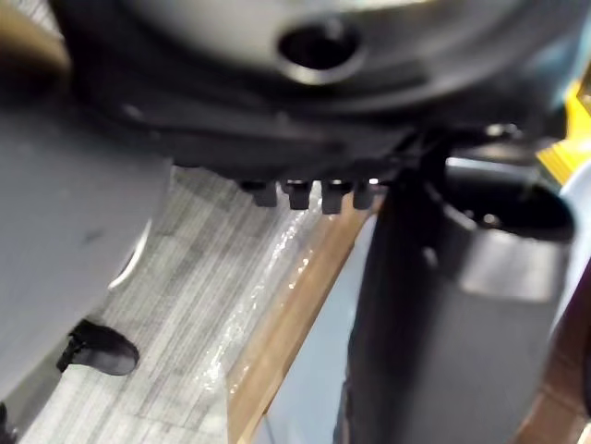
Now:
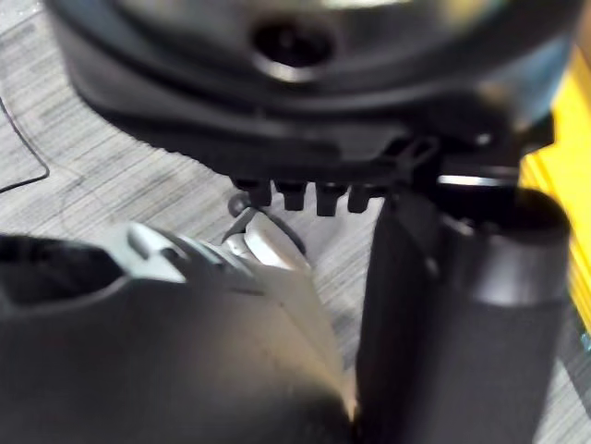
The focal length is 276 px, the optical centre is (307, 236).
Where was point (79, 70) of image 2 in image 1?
moved
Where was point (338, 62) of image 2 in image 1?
moved
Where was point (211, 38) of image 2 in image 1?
moved
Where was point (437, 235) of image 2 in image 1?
on the gripper
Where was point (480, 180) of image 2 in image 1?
moved
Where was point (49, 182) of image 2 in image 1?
out of view
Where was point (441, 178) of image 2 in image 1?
moved
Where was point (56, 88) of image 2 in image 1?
out of view
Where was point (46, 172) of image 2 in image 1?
out of view
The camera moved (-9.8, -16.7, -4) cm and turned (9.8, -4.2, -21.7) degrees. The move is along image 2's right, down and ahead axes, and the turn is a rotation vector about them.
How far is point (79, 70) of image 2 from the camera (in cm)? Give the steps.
Match in image 1: it moved, so can't triangulate
Depth by eye ≈ 4.6 cm
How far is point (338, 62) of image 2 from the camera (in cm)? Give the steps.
Match in image 1: it moved, so can't triangulate
Depth by eye ≈ 4.2 cm
